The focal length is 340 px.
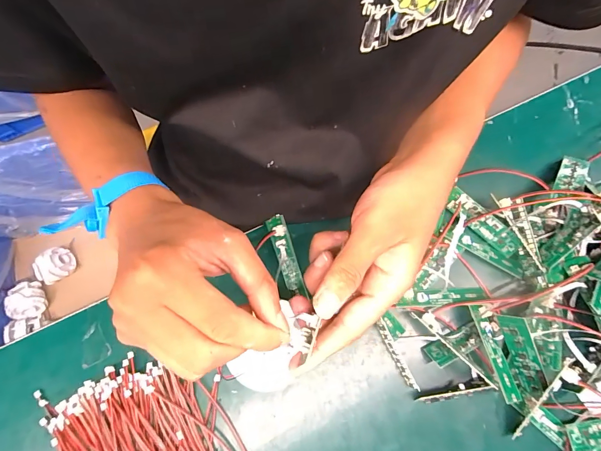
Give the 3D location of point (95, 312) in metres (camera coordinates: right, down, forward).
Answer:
(-0.196, 0.083, 0.321)

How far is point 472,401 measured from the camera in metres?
0.290

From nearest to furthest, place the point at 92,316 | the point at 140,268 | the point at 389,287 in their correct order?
the point at 140,268, the point at 389,287, the point at 92,316

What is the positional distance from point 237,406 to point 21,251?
2.522 ft

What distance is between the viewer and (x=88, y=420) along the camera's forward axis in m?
0.270

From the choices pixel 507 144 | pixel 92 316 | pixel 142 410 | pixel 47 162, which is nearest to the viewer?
pixel 142 410

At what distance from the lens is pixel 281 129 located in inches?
11.47

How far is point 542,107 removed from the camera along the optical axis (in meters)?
0.375

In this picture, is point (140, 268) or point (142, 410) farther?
point (142, 410)

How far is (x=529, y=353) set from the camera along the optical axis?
26.7 centimetres

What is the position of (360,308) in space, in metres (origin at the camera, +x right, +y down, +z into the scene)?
(0.037, 0.050, 0.204)

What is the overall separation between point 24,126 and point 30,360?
4.111 ft

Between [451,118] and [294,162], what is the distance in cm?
13.6

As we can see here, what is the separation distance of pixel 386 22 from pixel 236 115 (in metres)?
0.139

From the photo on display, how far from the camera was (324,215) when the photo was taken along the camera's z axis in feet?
1.074

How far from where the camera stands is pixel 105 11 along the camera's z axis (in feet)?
0.658

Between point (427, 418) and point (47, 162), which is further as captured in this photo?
point (47, 162)

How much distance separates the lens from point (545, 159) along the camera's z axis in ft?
1.166

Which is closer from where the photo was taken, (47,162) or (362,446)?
(362,446)

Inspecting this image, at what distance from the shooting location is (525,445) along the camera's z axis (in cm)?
28.0

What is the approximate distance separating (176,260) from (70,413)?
0.700 feet

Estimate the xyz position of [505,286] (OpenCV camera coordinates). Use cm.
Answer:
(20.5, 6.1, 33.4)

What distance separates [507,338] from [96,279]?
83.7 cm
